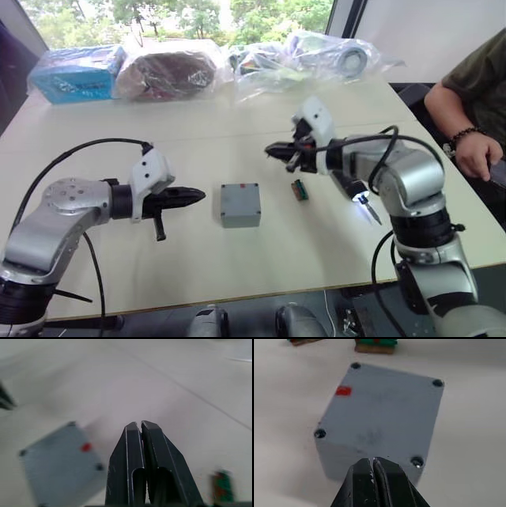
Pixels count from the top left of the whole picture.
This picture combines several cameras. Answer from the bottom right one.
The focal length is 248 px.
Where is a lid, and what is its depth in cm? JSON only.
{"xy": [388, 413], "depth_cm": 16.4}
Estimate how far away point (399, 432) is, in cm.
15.5
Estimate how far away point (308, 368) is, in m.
0.28
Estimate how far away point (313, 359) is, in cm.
28.8
